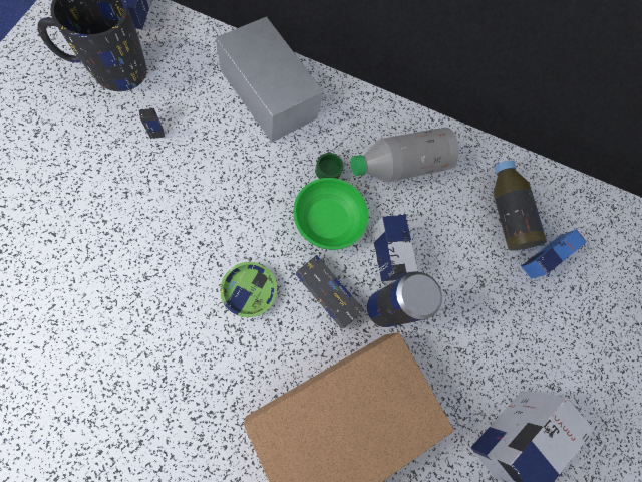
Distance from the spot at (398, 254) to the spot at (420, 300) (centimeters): 10.5
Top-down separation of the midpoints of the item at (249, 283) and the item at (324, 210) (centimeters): 15.7
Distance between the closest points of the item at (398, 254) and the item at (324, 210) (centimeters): 1.3
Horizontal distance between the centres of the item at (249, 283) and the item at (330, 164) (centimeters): 22.2
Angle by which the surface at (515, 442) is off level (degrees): 90
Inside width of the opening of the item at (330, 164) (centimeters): 3.5
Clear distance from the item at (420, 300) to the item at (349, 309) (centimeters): 0.9
